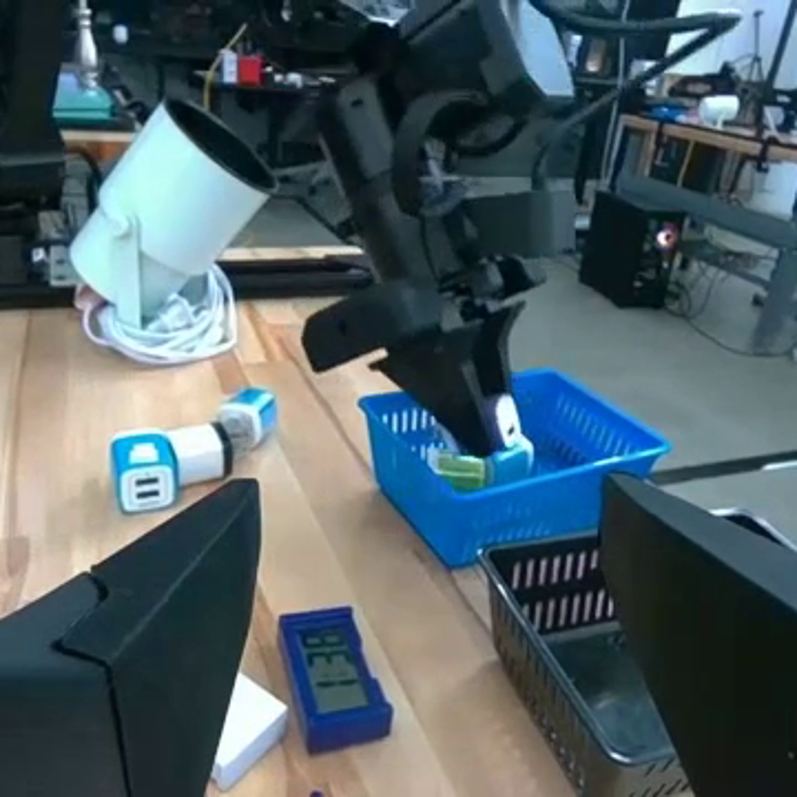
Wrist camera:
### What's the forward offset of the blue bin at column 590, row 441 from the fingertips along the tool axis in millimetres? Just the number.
328

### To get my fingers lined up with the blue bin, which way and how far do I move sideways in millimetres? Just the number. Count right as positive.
+125

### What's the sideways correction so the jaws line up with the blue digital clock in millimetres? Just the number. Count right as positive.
-27

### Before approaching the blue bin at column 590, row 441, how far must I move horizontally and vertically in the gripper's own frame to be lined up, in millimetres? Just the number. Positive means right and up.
(+125, -133)

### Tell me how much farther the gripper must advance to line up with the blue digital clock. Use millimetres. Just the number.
138

